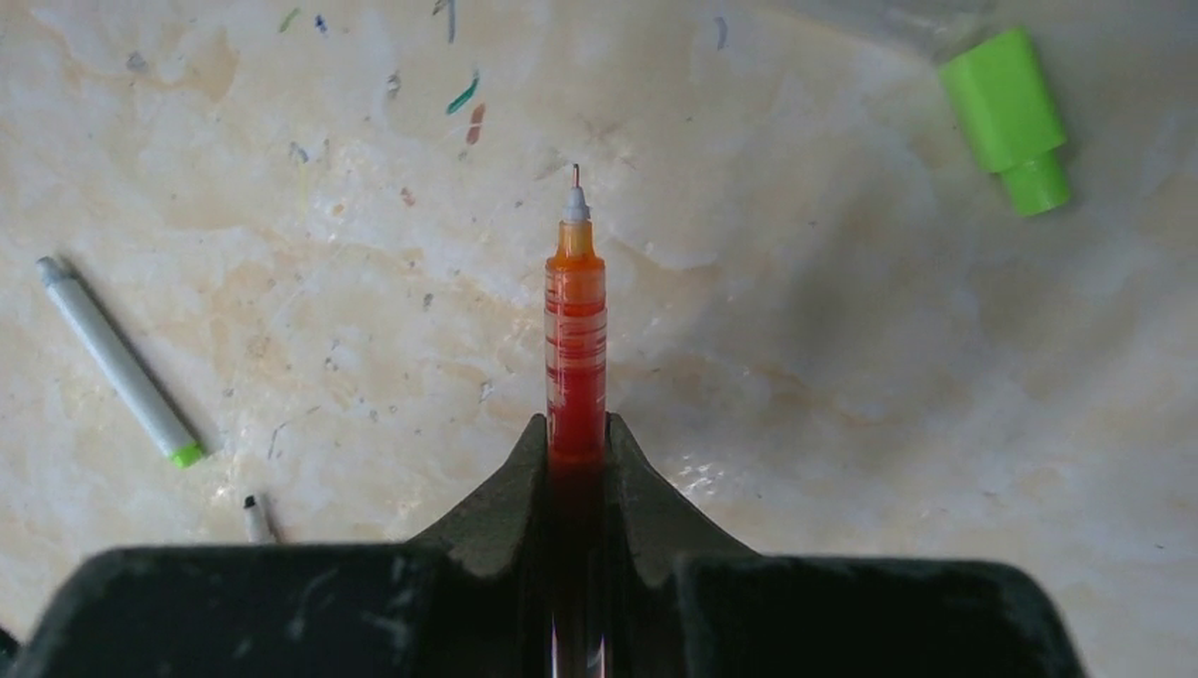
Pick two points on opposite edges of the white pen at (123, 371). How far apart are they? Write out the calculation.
Actual span ~ 8.3 cm
Endpoints: (40, 258), (191, 463)
Span in pixels = sqrt((191 - 40)**2 + (463 - 258)**2) = 255 px
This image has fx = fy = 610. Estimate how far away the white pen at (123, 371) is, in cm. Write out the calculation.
Depth = focal length * actual span / span in pixels = 610 * 8.3 / 255 = 19.9 cm
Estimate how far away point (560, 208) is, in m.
0.154
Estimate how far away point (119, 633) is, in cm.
3.2
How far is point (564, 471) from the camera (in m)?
0.105
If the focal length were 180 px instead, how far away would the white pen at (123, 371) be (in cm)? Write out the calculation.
Depth = focal length * actual span / span in pixels = 180 * 8.3 / 255 = 5.9 cm
